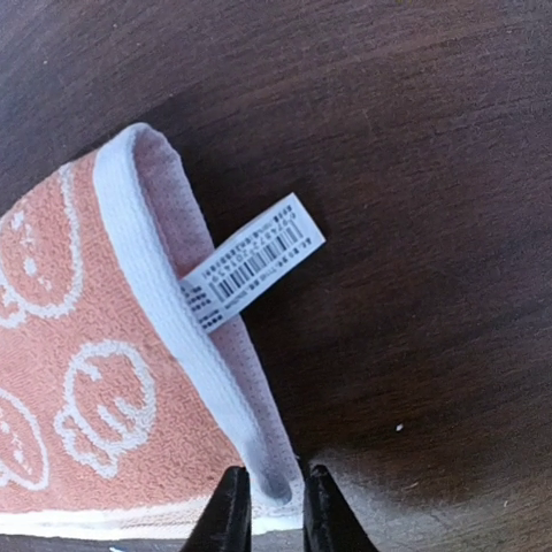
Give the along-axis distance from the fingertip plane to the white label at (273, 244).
2.9 cm
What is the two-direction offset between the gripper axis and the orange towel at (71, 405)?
Left: 6.7 cm, then up: 0.2 cm
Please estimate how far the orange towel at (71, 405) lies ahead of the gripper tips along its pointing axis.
2.3 cm
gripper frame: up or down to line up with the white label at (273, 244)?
Up
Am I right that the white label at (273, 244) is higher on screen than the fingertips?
Yes
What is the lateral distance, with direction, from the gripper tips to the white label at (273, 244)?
Left: 0.1 cm
